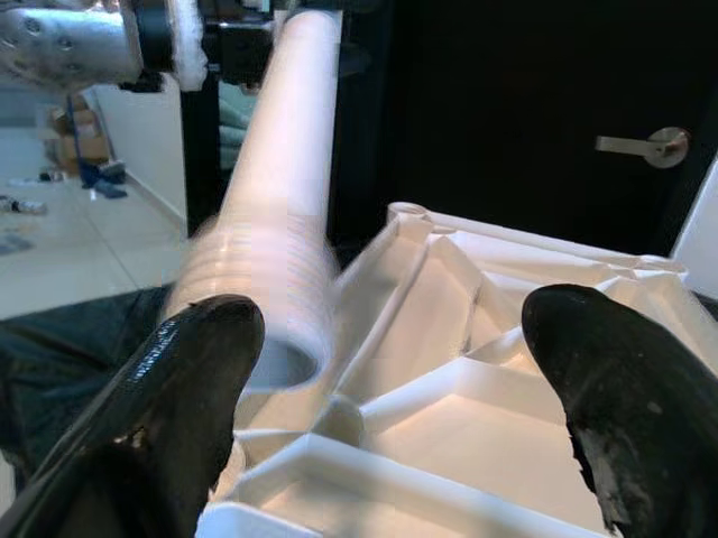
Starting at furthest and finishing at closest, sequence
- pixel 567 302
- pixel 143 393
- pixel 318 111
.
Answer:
pixel 318 111 → pixel 567 302 → pixel 143 393

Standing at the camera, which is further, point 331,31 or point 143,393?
point 331,31

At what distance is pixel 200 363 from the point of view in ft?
0.239

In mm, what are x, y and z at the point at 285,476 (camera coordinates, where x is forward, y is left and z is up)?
(219, 35, -104)

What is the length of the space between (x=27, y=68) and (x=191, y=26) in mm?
87

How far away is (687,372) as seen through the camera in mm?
63

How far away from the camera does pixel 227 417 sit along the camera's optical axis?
83 mm

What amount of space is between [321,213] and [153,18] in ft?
0.510

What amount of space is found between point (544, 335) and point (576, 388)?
0.015m

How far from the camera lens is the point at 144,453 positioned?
5.8 centimetres

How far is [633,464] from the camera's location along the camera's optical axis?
0.067 meters

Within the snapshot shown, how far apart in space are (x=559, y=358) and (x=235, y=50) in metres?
0.246

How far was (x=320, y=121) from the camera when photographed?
0.712 ft

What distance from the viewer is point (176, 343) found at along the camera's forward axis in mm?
72

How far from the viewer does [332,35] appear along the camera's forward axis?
262 mm

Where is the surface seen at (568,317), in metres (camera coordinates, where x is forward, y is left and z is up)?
(0.086, -0.039, -0.010)

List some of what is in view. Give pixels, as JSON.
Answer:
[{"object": "handle", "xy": [638, 145]}]

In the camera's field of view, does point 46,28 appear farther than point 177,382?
Yes
